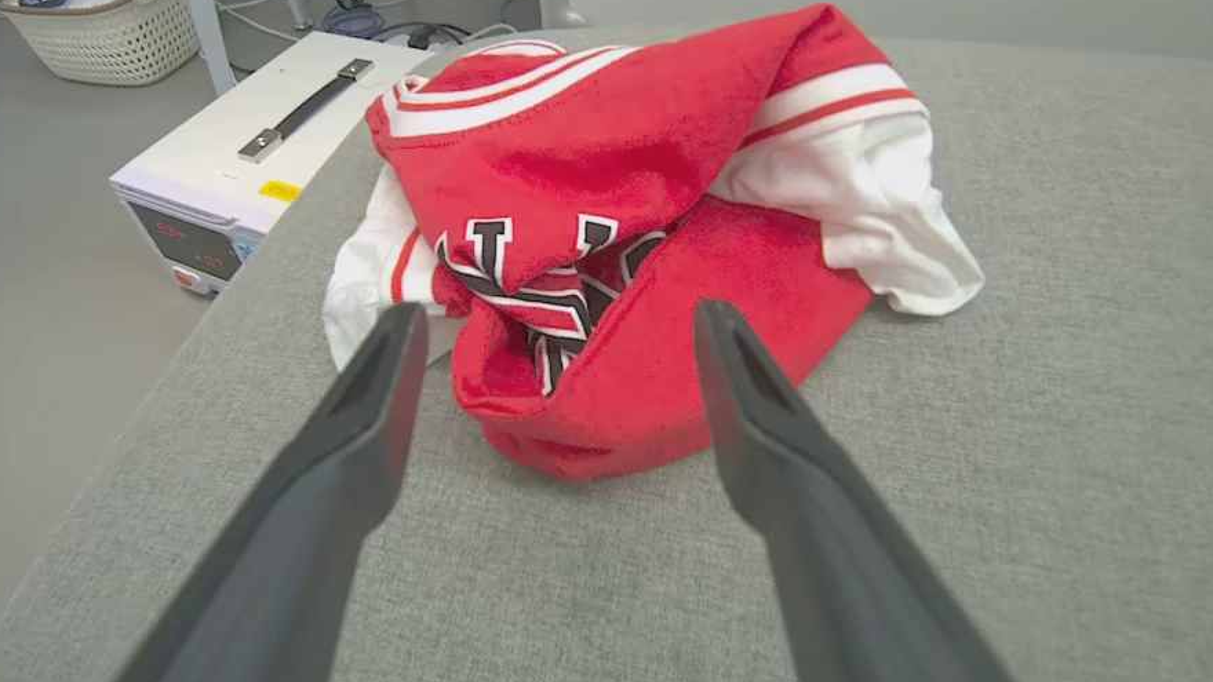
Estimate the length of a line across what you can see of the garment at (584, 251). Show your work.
True size ≈ 21.9 cm
Opposite edges: (326, 339), (932, 133)
Size in pixels = √((932 - 326)² + (339 - 133)²) = 640 px
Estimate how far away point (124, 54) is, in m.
1.123
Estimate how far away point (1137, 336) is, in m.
0.210
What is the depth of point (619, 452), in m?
0.178
